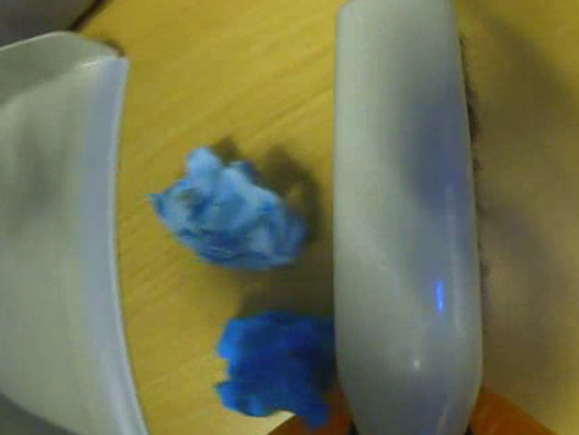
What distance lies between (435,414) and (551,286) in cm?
6.7

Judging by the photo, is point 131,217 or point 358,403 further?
point 131,217

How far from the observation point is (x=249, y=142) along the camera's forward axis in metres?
0.17

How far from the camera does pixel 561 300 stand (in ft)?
0.40

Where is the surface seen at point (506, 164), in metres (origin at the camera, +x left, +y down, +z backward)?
(-0.071, -0.020, -0.133)

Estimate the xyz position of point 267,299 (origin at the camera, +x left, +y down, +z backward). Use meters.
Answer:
(0.009, 0.032, -0.154)

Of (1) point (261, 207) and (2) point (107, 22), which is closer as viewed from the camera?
(1) point (261, 207)

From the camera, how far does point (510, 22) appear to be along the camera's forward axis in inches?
5.47

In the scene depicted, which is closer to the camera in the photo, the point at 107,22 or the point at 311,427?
the point at 311,427

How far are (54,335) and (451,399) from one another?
186 millimetres

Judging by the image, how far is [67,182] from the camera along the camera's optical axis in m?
0.20

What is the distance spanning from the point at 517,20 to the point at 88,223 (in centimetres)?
20.6

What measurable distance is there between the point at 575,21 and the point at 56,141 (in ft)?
0.81

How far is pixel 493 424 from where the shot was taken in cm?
9.6

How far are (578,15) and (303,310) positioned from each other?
167mm

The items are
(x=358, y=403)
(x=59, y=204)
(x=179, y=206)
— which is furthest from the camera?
(x=59, y=204)

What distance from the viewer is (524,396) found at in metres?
0.12

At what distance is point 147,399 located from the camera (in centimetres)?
16.8

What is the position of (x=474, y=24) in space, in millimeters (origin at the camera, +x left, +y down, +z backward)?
(-67, -85, -143)

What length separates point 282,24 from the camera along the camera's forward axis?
169 millimetres

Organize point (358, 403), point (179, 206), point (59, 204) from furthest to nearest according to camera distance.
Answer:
1. point (59, 204)
2. point (179, 206)
3. point (358, 403)

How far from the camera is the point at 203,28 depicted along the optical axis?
0.598 feet

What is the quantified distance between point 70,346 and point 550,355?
20.4 cm
